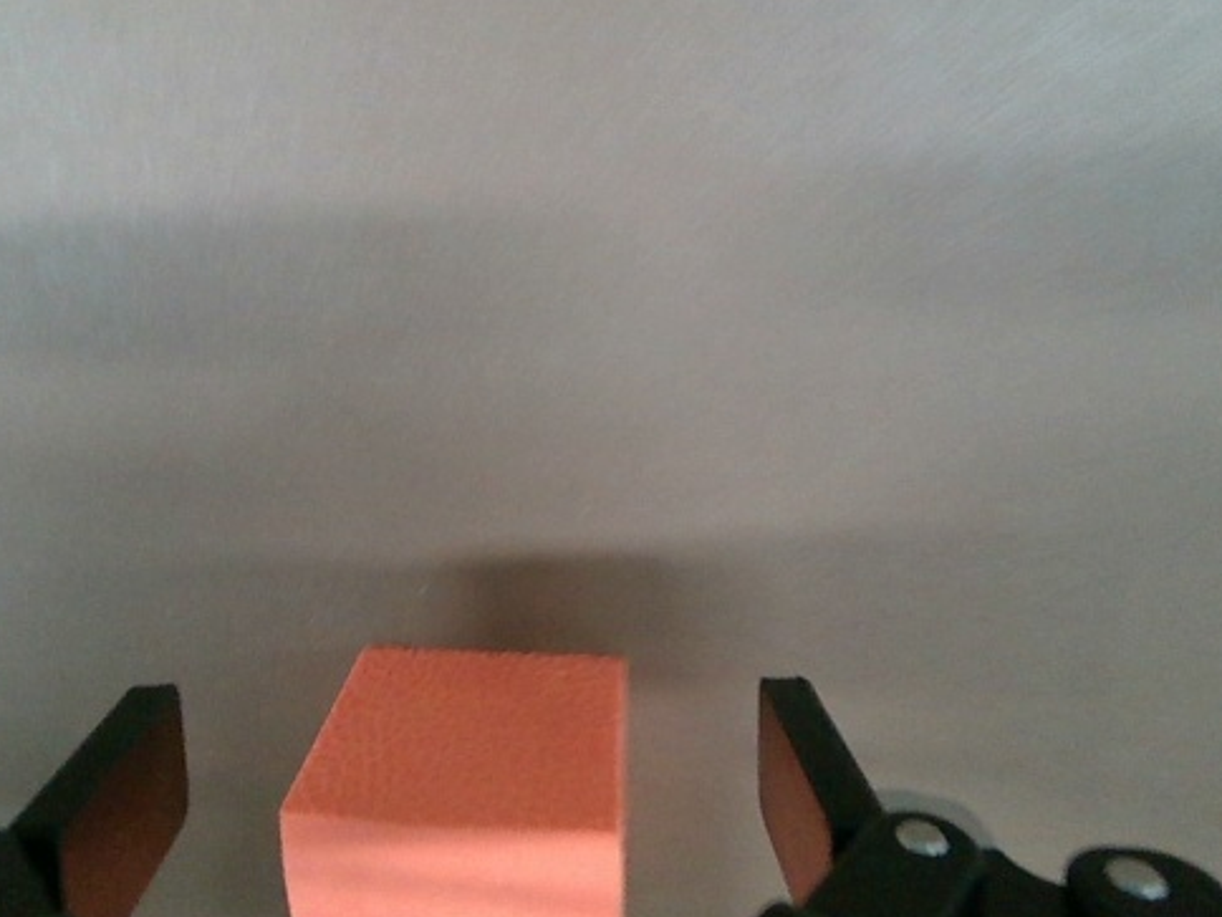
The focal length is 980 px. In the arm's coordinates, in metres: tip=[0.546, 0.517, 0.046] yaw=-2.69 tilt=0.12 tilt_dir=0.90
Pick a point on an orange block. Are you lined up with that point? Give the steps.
Orange block: pixel (463, 789)
Spot straight below the gripper: (521, 546)
Gap right in the picture ≈ -0.003 m
Gap up in the picture ≈ -0.021 m
Picture right, in the arm's axes = (cos(yaw), sin(yaw)) = (cos(-2.69), sin(-2.69)) = (-0.900, -0.436)
Picture up, in the arm's axes = (-sin(yaw), cos(yaw)) = (0.436, -0.900)
Move = gap right * picture right + gap up * picture up = -0.003 * (-0.900, -0.436) + (-0.021) * (0.436, -0.900) = (-0.006, 0.020) m
New position = tip + move = (0.546, 0.517) + (-0.006, 0.020) = (0.540, 0.537) m
Length of the move = sqrt((-0.006)^2 + 0.020^2) = 0.021 m
Lined up (within 0.02 m)? 0.021 >= 0.02, so no
